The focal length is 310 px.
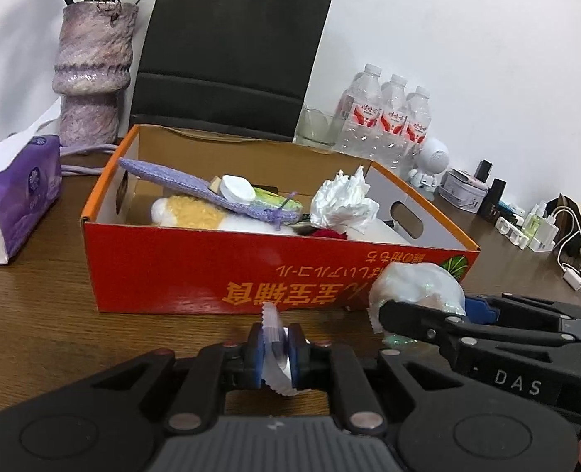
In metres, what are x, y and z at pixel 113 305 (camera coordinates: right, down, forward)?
(-0.116, 0.044, 0.176)

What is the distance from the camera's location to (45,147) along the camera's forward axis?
223 mm

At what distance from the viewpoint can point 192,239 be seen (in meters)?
0.17

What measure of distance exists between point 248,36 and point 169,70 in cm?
12.6

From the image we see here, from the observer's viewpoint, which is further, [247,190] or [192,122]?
[192,122]

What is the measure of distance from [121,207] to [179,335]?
0.438 ft

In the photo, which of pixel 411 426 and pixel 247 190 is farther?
pixel 247 190

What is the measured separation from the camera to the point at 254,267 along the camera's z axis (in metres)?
0.19

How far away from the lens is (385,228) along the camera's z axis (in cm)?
31.4

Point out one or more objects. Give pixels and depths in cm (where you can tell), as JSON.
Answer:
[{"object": "mottled vase", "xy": [91, 72], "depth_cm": 33.8}, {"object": "purple pouch", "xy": [195, 188], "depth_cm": 20.9}, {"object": "open red-orange cardboard box", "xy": [203, 267], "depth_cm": 17.8}, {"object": "purple tissue pack", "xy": [0, 204]}, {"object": "black paper bag", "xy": [233, 51], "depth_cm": 39.3}]

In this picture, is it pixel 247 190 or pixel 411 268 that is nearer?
pixel 411 268

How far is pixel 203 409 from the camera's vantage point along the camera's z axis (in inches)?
2.35

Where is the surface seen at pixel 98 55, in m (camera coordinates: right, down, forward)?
(-0.271, -0.266, 0.328)

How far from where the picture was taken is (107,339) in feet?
0.54

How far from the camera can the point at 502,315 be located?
0.17 metres

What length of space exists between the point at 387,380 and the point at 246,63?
450 millimetres

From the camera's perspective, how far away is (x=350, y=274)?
22.1 cm

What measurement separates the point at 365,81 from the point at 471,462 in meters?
0.61
